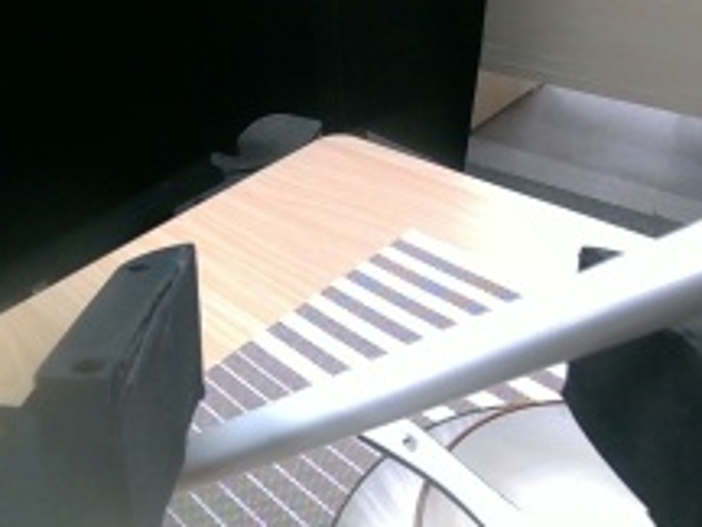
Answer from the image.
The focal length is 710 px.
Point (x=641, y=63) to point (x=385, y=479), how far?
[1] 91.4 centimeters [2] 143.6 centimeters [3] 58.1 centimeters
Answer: 2
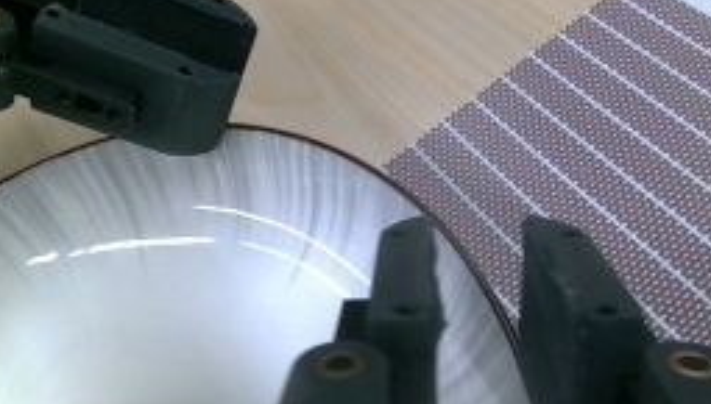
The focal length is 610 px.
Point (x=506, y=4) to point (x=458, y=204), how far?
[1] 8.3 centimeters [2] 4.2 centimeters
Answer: 1
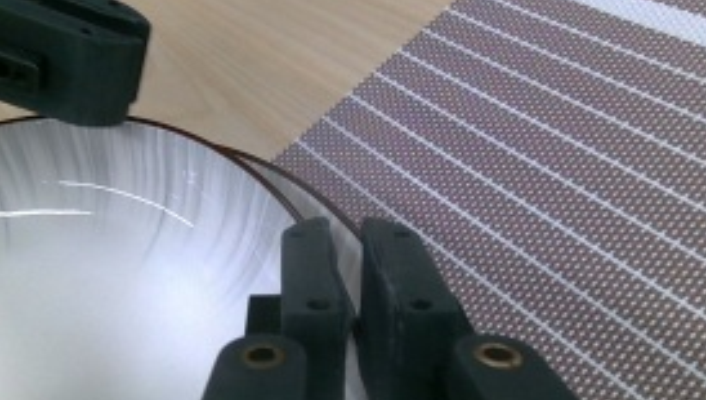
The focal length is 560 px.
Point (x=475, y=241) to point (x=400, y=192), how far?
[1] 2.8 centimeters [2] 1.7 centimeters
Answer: 1
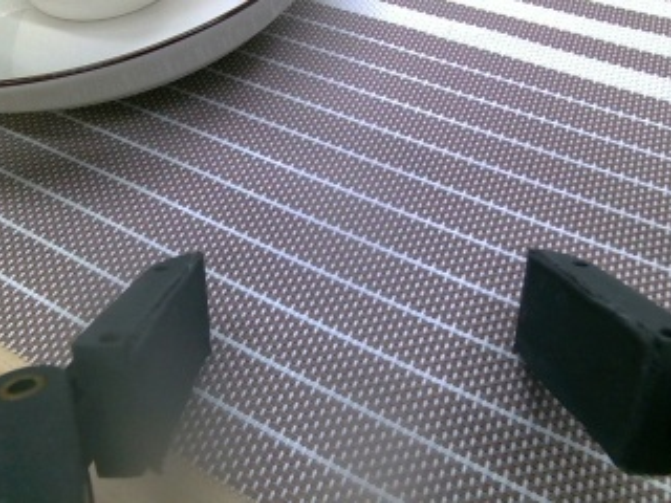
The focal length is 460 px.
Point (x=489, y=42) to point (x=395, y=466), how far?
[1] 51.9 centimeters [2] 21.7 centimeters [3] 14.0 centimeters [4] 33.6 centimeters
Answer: 3
